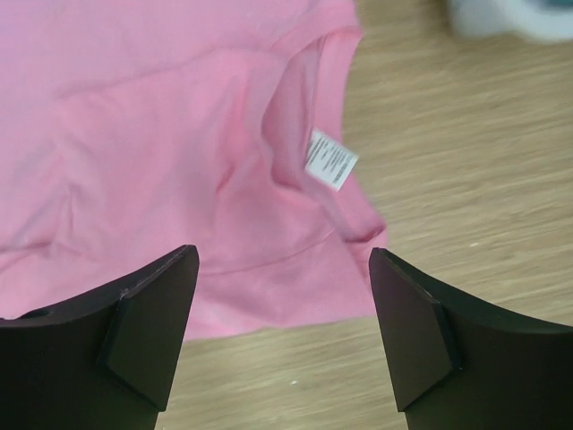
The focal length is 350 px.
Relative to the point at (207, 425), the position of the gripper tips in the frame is higher.
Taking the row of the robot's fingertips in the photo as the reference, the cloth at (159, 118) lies above it.
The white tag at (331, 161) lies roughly 5.4 inches from the fingertips.
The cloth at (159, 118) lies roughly 6.8 inches from the fingertips.
